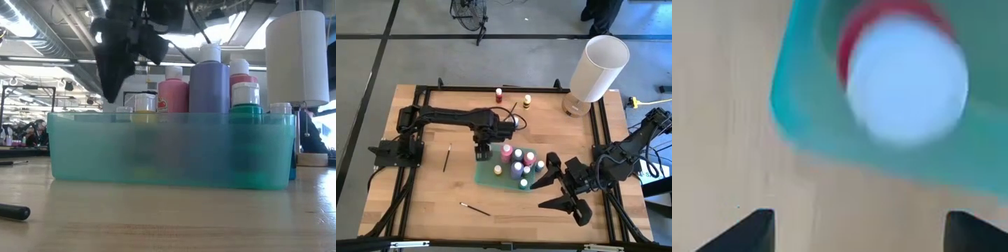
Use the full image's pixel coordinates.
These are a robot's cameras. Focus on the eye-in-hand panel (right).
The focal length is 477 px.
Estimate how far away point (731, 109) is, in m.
0.221
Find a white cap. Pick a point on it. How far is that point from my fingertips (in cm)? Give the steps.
Where the fingertips would meet: pixel (858, 231), depth ≈ 11.0 cm
White cap: pixel (905, 70), depth ≈ 10.5 cm
Ahead = object depth − fingertip depth = 10.5 − 11.0 = -0.5 cm
Right of the fingertips ≈ 1.0 cm
Down from the fingertips ≈ -3.6 cm
Total distance = √(ahead² + right² + down²) = √((-0.5)² + 1.0² + (-3.6)²) = 3.8 cm
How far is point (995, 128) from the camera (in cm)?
21.9
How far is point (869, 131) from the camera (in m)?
0.113
